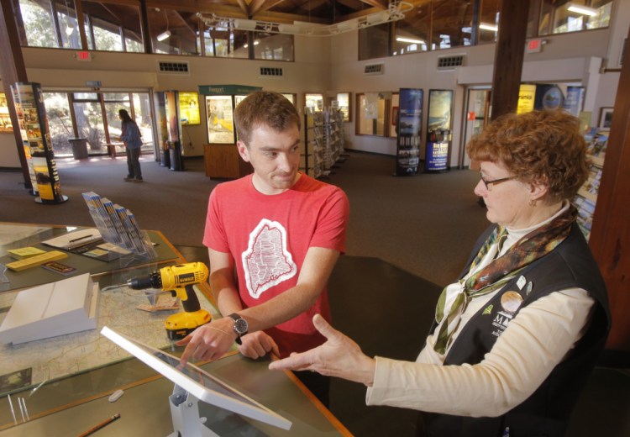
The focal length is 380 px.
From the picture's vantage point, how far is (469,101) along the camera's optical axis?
10508mm

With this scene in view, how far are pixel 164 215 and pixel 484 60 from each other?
841cm

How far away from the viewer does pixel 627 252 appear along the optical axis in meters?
2.59

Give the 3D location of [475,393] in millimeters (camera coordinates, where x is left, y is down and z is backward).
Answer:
(-365, 397, -869)

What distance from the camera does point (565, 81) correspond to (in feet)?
26.4

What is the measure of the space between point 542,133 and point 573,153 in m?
0.10

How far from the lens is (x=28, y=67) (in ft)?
33.5

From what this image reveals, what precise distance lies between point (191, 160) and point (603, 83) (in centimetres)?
1154

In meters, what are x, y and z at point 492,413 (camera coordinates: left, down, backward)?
(-0.42, 0.45, -0.90)

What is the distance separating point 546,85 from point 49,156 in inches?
370

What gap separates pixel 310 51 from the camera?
47.2ft

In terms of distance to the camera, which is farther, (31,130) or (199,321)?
(31,130)

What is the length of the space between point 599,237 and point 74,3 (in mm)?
13248

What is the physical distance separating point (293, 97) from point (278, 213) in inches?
550

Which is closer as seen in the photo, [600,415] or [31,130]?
[600,415]

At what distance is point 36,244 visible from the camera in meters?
2.53

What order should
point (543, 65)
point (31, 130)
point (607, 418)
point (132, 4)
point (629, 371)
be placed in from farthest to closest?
point (132, 4) > point (543, 65) > point (31, 130) > point (629, 371) > point (607, 418)

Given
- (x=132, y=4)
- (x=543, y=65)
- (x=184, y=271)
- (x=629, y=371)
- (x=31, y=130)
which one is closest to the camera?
(x=184, y=271)

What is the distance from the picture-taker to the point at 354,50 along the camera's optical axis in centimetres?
1363

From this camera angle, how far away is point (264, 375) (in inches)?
49.5

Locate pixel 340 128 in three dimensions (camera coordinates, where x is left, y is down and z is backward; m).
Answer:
(-0.87, -3.07, -13.02)

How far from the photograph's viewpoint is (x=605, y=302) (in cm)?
89
